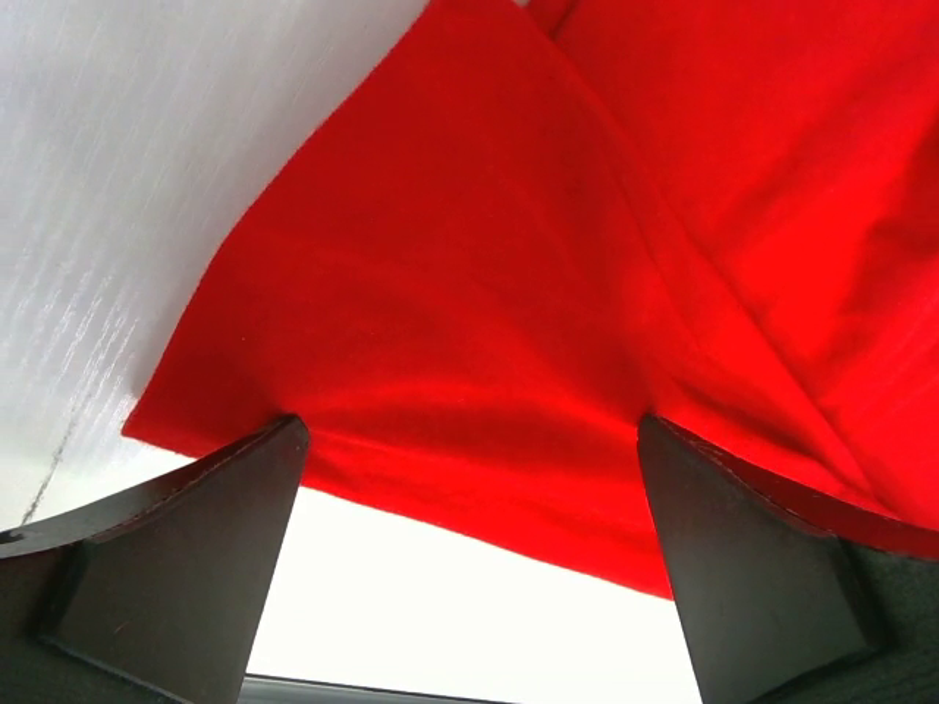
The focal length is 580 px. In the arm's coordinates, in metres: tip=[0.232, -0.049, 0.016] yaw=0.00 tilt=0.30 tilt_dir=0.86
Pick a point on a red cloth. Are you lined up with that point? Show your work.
Red cloth: at (663, 206)
Going straight down, the gripper lands at: (465, 423)
Gap right in the image ≈ 0.046 m
Gap up in the image ≈ 0.054 m
Image right, in the arm's axes = (cos(yaw), sin(yaw)) = (cos(0.00), sin(0.00)) = (1.000, 0.000)
Image up, in the arm's axes = (-sin(yaw), cos(yaw)) = (0.000, 1.000)
Move = gap right × image right + gap up × image up = 0.046 × (1.000, 0.000) + 0.054 × (0.000, 1.000) = (0.046, 0.054) m
Target = tip + move = (0.232, -0.049) + (0.046, 0.054) = (0.278, 0.005) m
Length of the move = √(0.046² + 0.054²) = 0.071 m
Lined up (within 0.02 m)? 0.071 ≥ 0.02, so no
